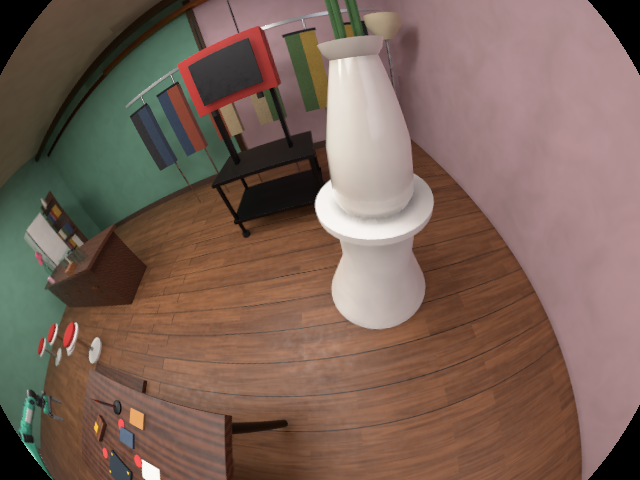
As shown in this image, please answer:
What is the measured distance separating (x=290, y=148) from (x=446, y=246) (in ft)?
5.684

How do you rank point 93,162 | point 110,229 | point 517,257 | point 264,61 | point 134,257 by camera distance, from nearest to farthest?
point 264,61
point 517,257
point 110,229
point 134,257
point 93,162

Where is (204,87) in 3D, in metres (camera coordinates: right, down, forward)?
(-0.967, -1.277, 1.319)

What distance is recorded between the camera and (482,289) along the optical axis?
1.349 meters

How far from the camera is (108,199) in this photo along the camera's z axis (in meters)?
3.711

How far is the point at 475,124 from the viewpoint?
1521mm

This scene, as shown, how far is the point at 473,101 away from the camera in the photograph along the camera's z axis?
55.04 inches

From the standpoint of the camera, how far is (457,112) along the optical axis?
1729mm

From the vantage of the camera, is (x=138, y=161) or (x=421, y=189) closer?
(x=421, y=189)

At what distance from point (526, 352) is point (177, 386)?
2.820 meters

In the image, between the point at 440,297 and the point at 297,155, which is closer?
the point at 440,297

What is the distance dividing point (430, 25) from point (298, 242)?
2924 mm

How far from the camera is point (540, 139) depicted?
0.819m

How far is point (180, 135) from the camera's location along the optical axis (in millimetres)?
2399

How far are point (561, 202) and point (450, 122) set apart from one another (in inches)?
63.41

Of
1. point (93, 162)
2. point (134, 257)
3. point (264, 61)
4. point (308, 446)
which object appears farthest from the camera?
point (93, 162)

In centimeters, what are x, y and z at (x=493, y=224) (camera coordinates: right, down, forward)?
(174.8, -15.6, 169.4)

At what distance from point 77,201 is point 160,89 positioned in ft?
15.716

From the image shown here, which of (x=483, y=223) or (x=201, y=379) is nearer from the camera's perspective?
(x=201, y=379)

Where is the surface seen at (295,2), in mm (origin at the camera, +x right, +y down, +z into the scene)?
(-360, -3490, 1782)

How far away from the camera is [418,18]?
55.43 inches

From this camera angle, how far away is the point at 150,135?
2.271m

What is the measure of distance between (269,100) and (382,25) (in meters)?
1.668
